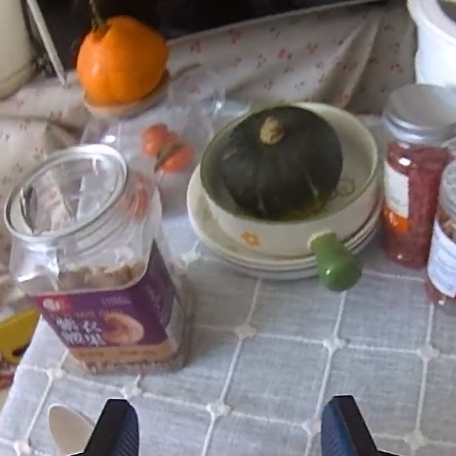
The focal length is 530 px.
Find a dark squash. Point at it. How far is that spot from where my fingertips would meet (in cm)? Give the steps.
Where the fingertips would meet: pixel (235, 411), depth ≈ 12.9 cm
Dark squash: pixel (283, 159), depth ≈ 39.7 cm
Ahead = object depth − fingertip depth = 39.7 − 12.9 = 26.8 cm
Right of the fingertips ≈ 3.9 cm
Down from the fingertips ≈ -11.9 cm
Distance = √(ahead² + right² + down²) = √(26.8² + 3.9² + (-11.9)²) = 29.6 cm
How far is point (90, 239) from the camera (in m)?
0.31
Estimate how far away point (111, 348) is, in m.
0.38
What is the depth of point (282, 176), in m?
0.40
